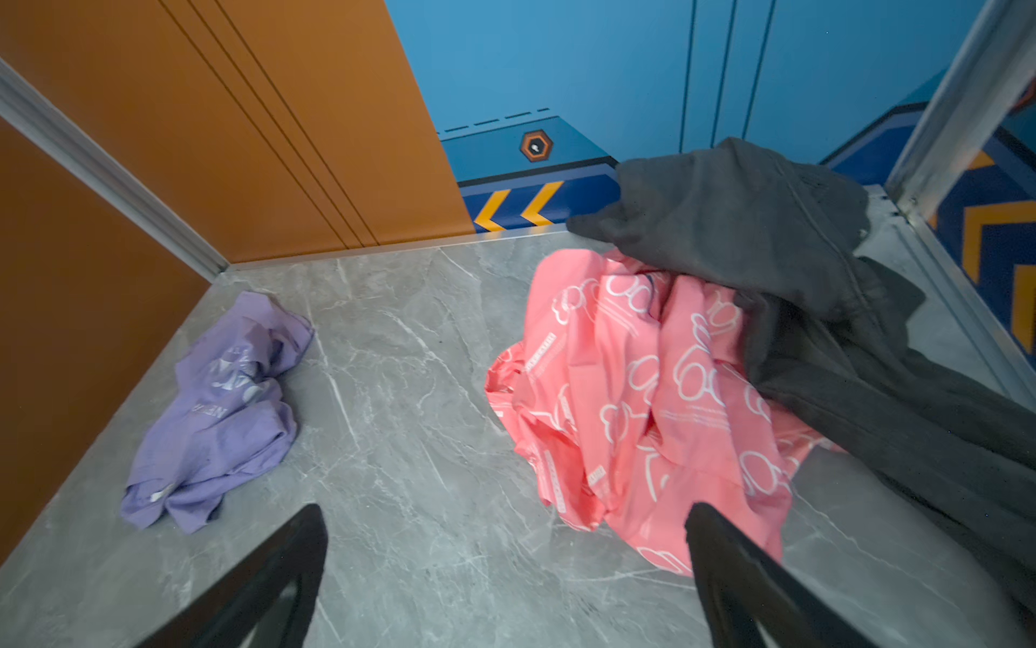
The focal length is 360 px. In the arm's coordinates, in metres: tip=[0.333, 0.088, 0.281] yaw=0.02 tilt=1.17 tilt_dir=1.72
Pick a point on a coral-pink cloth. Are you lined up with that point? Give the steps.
Coral-pink cloth: pixel (627, 406)
Spot straight below the gripper: (593, 595)
Error right in the picture ≈ 0.047 m
Error up in the picture ≈ 0.085 m
Picture right, in the arm's axes = (cos(yaw), sin(yaw)) = (cos(0.02), sin(0.02)) = (1.000, 0.020)
Picture up, in the arm's axes = (-sin(yaw), cos(yaw)) = (-0.020, 1.000)
Move = error right × picture right + error up × picture up = 0.047 × (1.000, 0.020) + 0.085 × (-0.020, 1.000) = (0.045, 0.086) m
Goal = tip + move = (0.333, 0.088) + (0.045, 0.086) = (0.378, 0.174) m
Length of the move = √(0.045² + 0.086²) = 0.097 m
Lined up (within 0.02 m)? 0.097 ≥ 0.02, so no
